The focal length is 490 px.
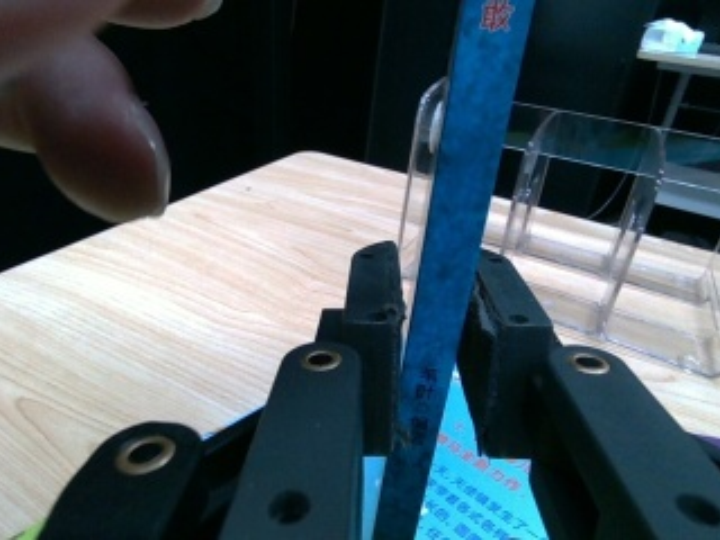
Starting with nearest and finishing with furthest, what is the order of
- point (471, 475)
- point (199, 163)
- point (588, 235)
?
point (471, 475)
point (588, 235)
point (199, 163)

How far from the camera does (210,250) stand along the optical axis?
424 mm

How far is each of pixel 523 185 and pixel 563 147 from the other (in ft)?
0.15

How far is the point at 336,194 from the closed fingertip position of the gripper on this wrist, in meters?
0.44

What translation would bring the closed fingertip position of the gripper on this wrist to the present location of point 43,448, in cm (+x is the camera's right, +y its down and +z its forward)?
(-17.0, 8.2, 13.6)

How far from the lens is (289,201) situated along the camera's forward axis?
0.52 m

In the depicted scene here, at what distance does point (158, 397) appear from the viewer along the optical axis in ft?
0.92

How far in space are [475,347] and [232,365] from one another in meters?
0.24

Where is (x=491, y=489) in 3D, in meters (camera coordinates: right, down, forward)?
(0.055, 0.091, 0.200)

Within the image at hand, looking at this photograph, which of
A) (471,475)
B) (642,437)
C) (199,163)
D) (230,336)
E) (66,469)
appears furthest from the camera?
(199,163)

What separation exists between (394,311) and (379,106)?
4.783 ft

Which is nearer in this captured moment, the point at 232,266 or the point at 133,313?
the point at 133,313

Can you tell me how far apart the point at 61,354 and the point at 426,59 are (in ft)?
4.59

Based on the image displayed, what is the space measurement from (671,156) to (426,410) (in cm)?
39.4

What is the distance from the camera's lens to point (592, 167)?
155.7 centimetres

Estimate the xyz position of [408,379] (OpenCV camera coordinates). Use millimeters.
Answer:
(8, 18, 82)

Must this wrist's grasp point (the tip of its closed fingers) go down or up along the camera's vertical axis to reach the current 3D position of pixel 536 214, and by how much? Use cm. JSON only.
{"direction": "up", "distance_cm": 6.6}

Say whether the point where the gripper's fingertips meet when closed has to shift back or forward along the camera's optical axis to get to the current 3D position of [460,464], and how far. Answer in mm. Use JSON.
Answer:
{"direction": "forward", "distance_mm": 100}

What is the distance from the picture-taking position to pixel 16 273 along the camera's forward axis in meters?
0.38

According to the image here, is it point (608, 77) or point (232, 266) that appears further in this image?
point (608, 77)

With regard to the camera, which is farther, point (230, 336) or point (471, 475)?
point (230, 336)

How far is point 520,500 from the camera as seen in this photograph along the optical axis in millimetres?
194

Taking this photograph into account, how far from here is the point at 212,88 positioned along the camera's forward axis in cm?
126.2

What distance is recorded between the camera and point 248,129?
1368mm

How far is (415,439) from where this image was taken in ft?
0.28

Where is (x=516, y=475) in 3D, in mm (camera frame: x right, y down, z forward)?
(67, 88, 205)

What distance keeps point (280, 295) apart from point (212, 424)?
0.12 meters
